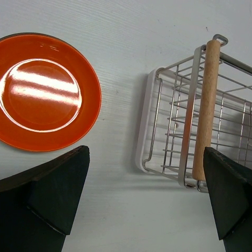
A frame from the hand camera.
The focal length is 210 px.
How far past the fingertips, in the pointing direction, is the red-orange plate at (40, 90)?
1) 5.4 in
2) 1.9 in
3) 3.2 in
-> 1) 5.4 in
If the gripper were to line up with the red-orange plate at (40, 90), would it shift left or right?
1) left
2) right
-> 1) left
